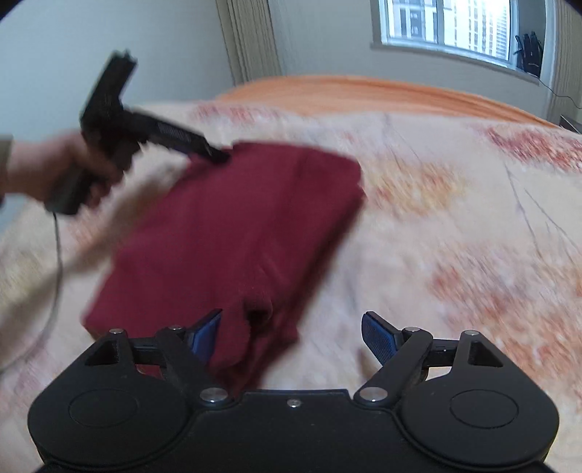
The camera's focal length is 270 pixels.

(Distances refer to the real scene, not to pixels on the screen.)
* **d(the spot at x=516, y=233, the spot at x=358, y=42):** 2400 mm
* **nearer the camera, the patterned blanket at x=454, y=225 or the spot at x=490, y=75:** the patterned blanket at x=454, y=225
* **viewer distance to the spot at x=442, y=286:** 195 mm
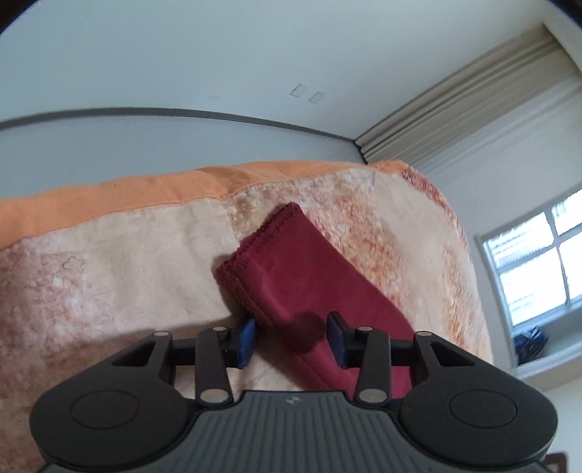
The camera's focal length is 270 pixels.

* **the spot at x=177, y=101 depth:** 981 mm
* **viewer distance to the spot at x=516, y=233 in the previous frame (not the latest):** 215 mm
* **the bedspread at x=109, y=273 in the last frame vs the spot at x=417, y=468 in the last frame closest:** the spot at x=417, y=468 in the last frame
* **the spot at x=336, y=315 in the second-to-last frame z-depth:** 196 mm
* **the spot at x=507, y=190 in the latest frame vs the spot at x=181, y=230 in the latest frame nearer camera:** the spot at x=181, y=230 in the latest frame
